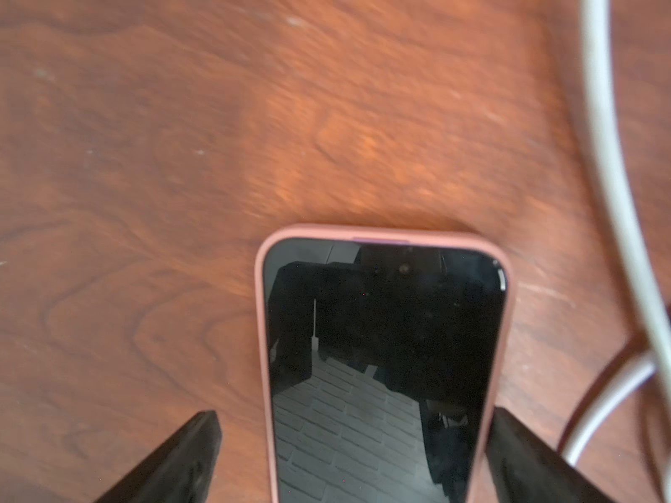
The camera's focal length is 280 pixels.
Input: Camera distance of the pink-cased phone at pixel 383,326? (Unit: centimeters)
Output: around 8.7 cm
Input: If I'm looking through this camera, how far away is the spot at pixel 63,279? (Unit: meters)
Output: around 0.116 m
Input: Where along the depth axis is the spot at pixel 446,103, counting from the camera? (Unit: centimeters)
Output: around 7.4 cm
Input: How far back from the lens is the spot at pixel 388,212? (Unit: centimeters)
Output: around 8.4 cm
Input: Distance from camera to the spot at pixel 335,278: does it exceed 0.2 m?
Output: no
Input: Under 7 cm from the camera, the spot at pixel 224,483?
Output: no
